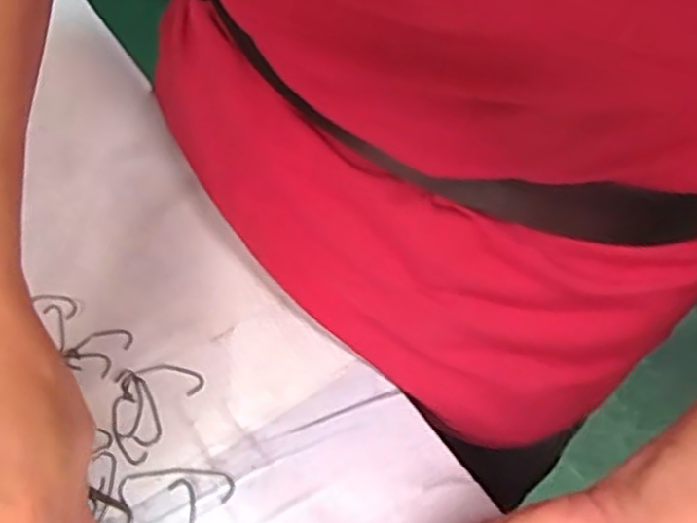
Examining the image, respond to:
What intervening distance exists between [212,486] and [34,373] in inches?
4.26

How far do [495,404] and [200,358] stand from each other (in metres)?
0.13

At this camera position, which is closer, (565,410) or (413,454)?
(413,454)

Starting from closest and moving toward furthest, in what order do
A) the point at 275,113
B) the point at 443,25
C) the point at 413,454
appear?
1. the point at 443,25
2. the point at 275,113
3. the point at 413,454

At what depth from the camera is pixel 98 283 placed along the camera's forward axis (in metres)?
0.36

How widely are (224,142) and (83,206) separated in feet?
0.35

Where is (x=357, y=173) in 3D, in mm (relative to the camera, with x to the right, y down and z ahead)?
(2, -34, 293)

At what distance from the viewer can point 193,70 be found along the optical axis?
0.34 metres

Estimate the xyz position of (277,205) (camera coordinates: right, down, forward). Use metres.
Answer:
(-0.032, -0.025, 0.318)

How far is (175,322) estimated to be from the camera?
36.0 centimetres

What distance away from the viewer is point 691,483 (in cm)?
25.4

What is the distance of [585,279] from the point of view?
31.6cm

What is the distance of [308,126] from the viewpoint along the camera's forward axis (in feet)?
0.96

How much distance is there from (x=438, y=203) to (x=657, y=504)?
11.8 cm

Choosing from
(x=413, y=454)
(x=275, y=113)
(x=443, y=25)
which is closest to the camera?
(x=443, y=25)

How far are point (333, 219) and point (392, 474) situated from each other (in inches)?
4.49

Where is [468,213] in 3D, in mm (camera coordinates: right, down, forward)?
(42, -18, 292)

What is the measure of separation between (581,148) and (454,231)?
0.06 metres

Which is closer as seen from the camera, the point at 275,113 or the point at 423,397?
the point at 275,113

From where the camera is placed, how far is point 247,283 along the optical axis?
0.37 metres

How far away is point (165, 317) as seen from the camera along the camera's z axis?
1.183ft

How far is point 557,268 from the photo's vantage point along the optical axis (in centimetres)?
31.0
